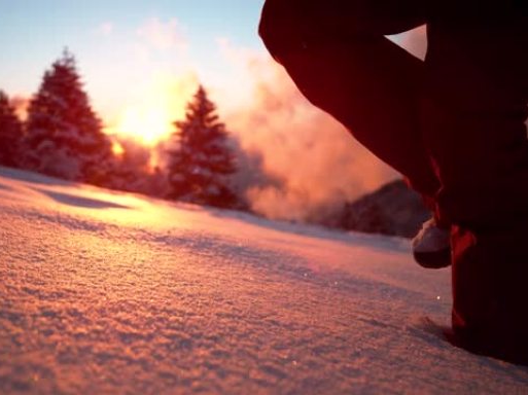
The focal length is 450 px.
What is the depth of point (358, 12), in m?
1.335
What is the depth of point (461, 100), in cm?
127.5
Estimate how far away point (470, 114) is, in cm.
127.1
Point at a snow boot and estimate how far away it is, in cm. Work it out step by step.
Position in the image: (432, 246)
Opposite edges: (430, 218), (433, 267)
Apparent span = √((433 − 430)² + (267 − 218)²) = 49 px
True span ≈ 15.0 cm
Distance from the camera = focal length × true span / apparent span = 450 × 15.0 / 49 = 137.8 cm
